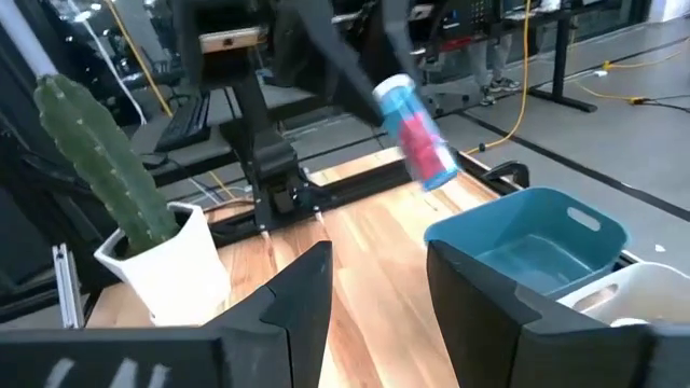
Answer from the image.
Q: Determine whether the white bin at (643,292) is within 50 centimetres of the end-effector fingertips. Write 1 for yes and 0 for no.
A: 1
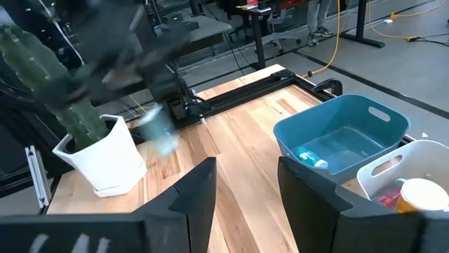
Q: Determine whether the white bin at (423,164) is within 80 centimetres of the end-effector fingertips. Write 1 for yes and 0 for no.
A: 1
